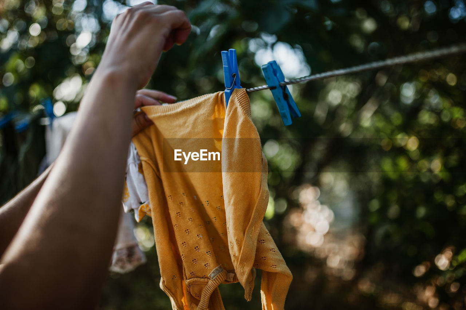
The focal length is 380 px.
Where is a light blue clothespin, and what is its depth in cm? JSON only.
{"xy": [280, 92], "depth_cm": 43.2}
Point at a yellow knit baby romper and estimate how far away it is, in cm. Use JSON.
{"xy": [209, 202], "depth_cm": 49.3}
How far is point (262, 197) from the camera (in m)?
0.42
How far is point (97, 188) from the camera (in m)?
0.30
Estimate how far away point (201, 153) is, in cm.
49.3
